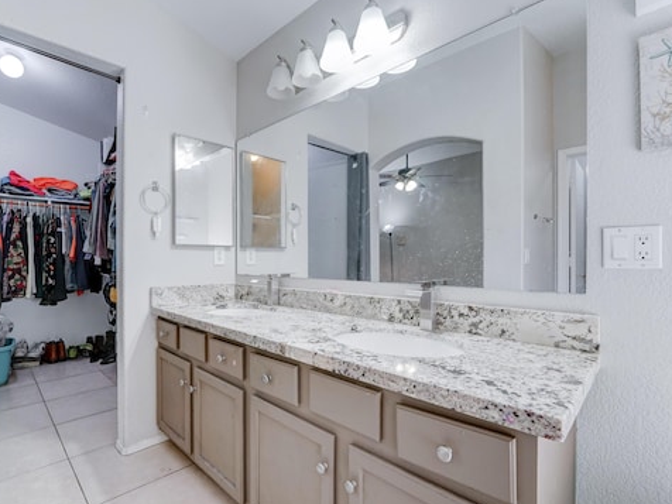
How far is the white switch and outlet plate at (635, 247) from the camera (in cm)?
94.7
